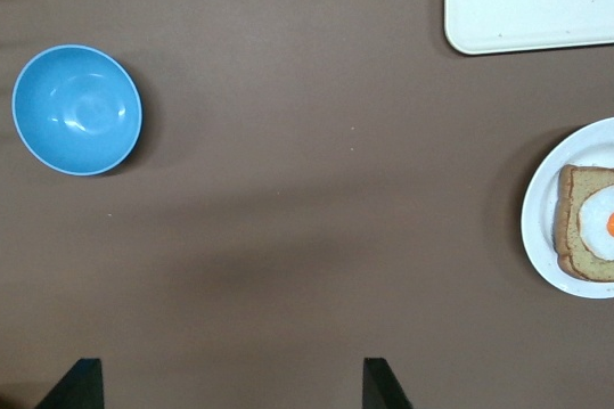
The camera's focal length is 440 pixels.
To aim straight at the blue bowl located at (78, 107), how far up or down in the gripper frame should the gripper travel, in cm? -> Up by 13.8 cm.
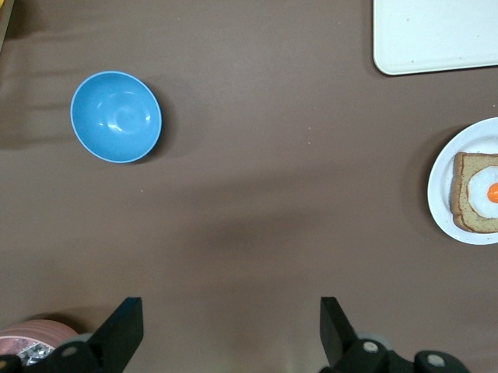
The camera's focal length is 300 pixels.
To aim straight at the blue bowl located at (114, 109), how far up or down in the gripper frame should the gripper travel, in cm? -> Up by 16.4 cm.
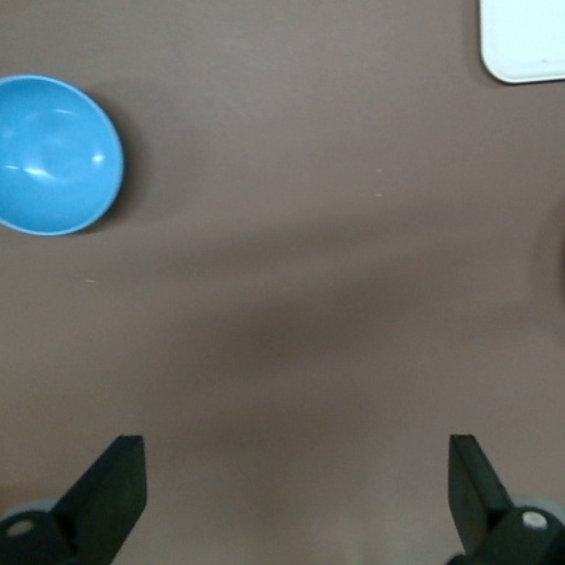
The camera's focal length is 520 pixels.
To aim straight at the blue bowl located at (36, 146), how far up or down in the gripper frame should the gripper travel, in cm? -> Up by 13.1 cm.
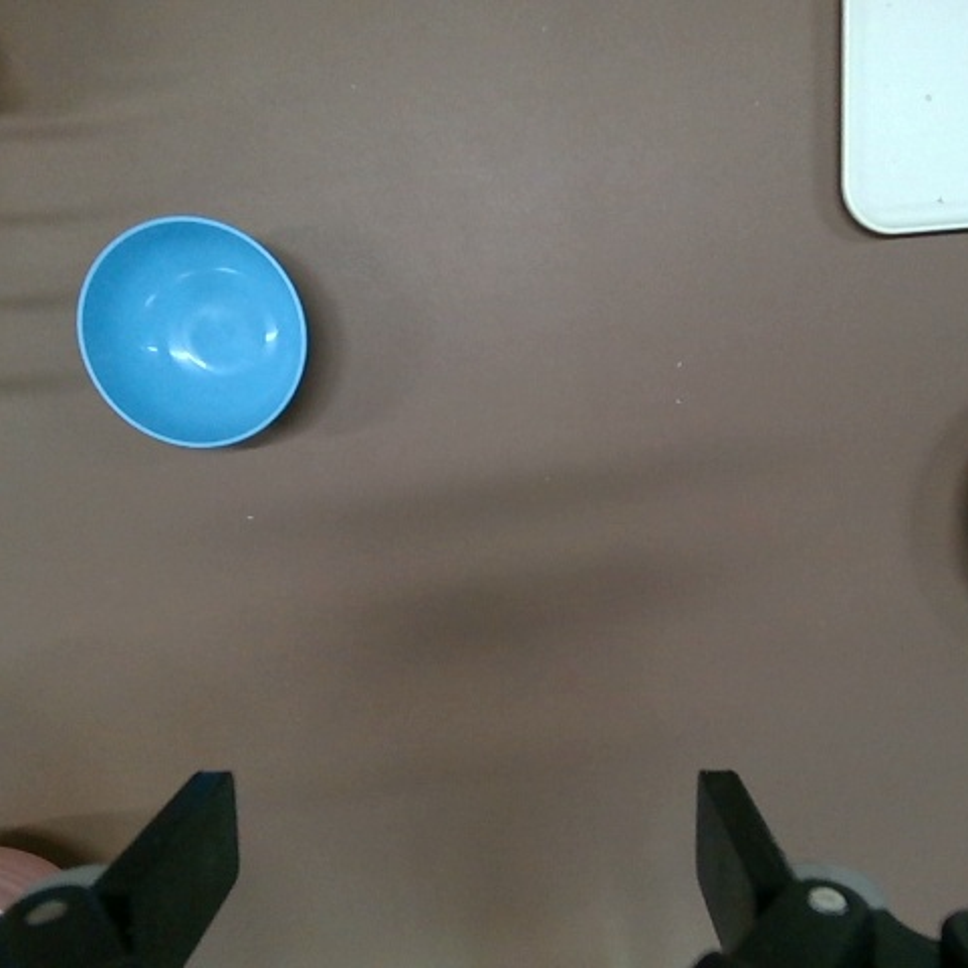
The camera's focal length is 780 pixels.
To aim straight at the blue bowl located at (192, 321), how far up or down in the gripper frame should the gripper travel, in cm? -> Up by 14.2 cm.
